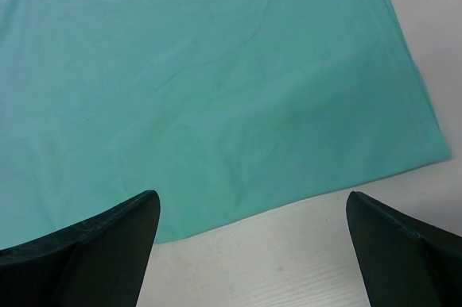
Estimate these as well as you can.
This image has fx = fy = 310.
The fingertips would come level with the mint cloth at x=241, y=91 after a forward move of 18.0 centimetres.
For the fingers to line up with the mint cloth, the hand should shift 0.9 centimetres to the left.
